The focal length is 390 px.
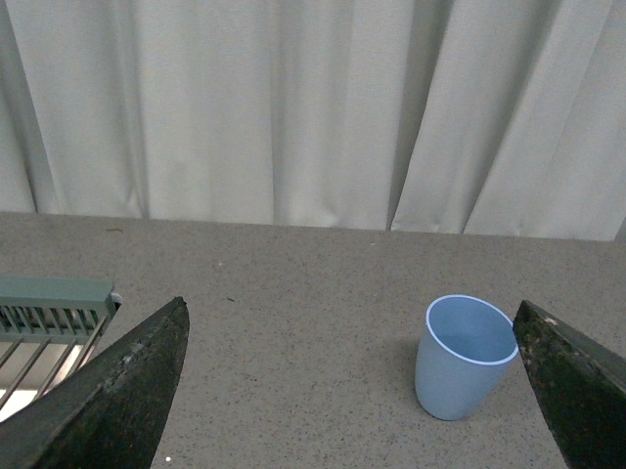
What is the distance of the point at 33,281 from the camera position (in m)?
0.479

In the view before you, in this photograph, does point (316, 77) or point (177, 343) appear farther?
point (316, 77)

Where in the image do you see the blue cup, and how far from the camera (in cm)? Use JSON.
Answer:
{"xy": [463, 367], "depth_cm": 32.0}

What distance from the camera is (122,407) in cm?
7.1

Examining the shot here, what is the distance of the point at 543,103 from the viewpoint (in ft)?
1.740

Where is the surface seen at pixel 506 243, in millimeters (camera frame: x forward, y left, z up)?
(654, -326, -5)

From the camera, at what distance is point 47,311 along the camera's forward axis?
0.479m

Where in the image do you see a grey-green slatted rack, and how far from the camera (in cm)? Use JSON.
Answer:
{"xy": [55, 308], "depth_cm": 47.1}

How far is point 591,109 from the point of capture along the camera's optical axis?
21.68 inches

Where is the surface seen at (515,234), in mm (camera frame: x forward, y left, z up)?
(667, -349, 11)

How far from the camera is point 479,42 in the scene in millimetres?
501

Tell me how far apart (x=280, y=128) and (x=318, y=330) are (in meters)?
0.297

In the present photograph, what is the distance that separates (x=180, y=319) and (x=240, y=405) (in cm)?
32.4

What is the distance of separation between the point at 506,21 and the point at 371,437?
0.521m

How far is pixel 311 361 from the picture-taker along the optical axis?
0.431 m

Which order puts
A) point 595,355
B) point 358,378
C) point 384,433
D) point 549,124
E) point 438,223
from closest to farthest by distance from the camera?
point 595,355
point 384,433
point 358,378
point 549,124
point 438,223

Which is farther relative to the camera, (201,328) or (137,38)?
(137,38)

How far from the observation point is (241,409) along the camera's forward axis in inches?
14.91

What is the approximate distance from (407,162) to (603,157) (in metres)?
0.295
